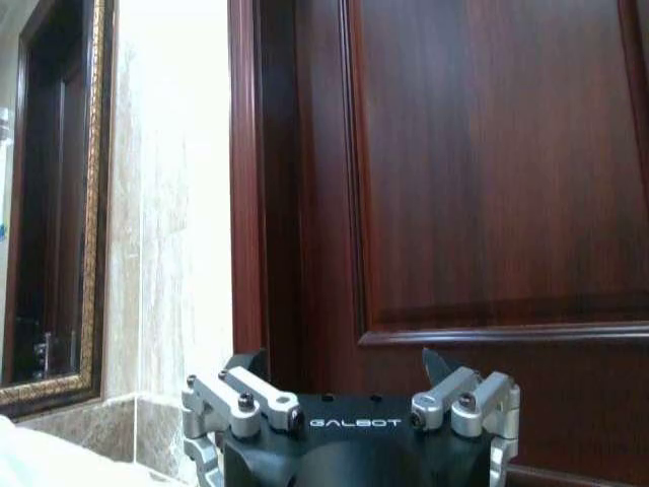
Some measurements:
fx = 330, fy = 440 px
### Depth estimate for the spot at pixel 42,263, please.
Around 1.537 metres.

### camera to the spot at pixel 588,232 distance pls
Around 0.424 metres.

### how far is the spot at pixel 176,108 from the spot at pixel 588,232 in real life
Around 0.877 metres.

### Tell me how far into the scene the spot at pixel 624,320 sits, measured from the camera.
Around 0.398 metres.

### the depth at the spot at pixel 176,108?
Around 0.846 metres.

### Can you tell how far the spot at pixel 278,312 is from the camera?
Around 0.612 metres.

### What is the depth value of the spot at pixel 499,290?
Around 0.477 metres.

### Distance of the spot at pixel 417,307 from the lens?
Around 0.544 metres.

